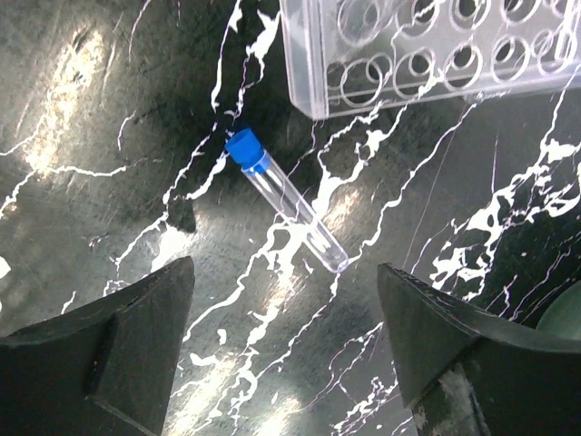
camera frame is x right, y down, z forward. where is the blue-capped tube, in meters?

(-0.011, -0.020, 0.155)

